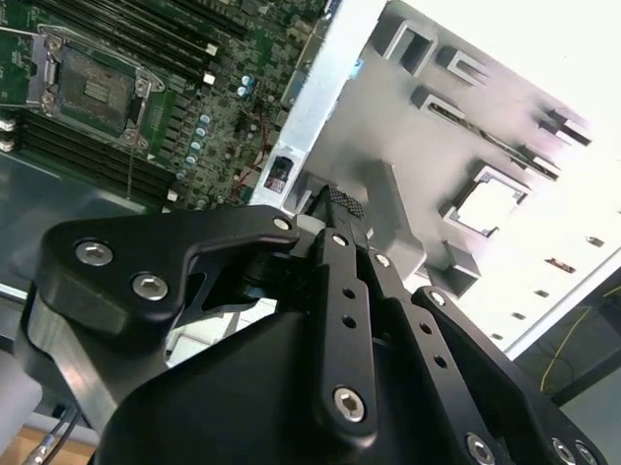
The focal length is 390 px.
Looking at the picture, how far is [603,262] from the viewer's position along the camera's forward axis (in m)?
0.42

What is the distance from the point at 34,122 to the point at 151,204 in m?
0.12

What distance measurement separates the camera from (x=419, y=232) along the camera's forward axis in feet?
1.32

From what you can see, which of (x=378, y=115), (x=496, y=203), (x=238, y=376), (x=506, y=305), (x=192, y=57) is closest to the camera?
(x=238, y=376)

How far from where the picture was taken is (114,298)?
0.222 feet

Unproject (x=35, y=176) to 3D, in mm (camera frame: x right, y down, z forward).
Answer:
(-249, -50, 350)

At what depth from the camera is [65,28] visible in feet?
0.99

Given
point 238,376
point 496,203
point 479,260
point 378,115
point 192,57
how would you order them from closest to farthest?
point 238,376 < point 192,57 < point 378,115 < point 496,203 < point 479,260

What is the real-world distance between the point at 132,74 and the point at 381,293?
0.992ft

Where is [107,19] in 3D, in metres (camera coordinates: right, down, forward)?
(-0.156, -0.164, 0.296)

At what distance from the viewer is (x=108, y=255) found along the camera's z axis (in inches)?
2.97

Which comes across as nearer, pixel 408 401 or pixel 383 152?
pixel 408 401

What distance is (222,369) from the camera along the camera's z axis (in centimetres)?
6.9

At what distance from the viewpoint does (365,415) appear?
65mm

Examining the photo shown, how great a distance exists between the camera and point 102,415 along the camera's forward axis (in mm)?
64

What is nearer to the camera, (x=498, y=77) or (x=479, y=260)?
(x=498, y=77)

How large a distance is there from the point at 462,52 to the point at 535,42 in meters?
0.07

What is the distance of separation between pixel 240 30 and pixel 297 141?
0.537 ft

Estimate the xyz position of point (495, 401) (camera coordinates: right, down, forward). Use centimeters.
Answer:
(4.6, 4.2, 9.7)

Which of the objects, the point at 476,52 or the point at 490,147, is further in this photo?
the point at 490,147

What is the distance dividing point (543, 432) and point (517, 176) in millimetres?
329

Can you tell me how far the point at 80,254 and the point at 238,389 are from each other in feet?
0.13

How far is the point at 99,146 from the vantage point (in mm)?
351
